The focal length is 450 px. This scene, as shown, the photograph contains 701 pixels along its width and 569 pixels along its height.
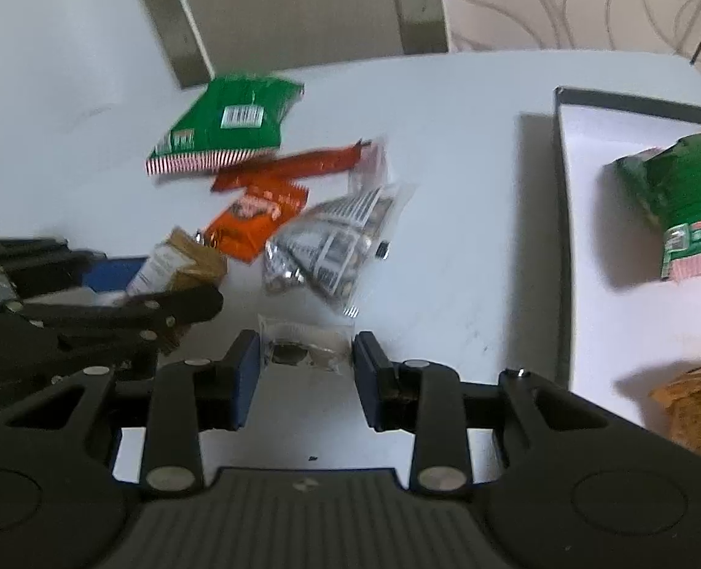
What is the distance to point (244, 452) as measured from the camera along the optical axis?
209 mm

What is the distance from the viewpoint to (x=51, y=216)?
0.38 m

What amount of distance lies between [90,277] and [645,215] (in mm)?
329

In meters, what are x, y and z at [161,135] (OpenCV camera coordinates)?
(-0.199, -0.157, 0.439)

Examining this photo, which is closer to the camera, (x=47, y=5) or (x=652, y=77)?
(x=652, y=77)

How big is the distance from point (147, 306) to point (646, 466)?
18.5 centimetres

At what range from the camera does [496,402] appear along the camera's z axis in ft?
0.30

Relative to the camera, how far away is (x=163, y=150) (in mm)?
328

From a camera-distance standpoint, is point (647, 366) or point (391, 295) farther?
point (391, 295)

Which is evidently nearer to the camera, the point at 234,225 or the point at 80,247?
the point at 234,225

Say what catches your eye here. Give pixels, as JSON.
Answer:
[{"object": "small clear packet", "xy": [306, 351]}]

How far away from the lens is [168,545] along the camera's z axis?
0.146 ft

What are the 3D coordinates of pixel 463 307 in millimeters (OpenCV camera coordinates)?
(61, 13, 243)

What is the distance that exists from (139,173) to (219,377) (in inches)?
14.42

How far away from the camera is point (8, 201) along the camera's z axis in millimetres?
432

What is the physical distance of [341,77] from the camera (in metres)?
0.44

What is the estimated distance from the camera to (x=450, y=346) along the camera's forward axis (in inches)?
9.03

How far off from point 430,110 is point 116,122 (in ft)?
1.27
